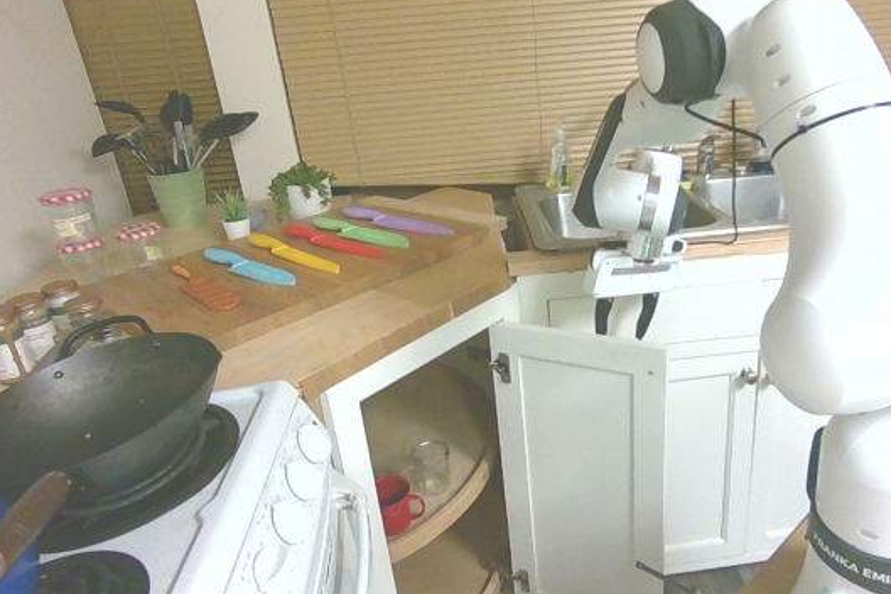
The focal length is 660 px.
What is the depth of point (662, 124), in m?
0.838
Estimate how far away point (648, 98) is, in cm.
83.4
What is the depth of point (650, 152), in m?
1.081
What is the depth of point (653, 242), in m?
1.118
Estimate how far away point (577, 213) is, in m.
1.038
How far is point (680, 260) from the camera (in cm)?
119.2
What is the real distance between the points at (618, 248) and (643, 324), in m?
0.175
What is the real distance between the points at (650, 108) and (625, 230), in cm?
24.7
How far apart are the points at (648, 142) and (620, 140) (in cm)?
4.2
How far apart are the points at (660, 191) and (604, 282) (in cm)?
19.7
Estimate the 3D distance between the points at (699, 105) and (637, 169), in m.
0.310
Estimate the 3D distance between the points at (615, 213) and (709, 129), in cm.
22.0
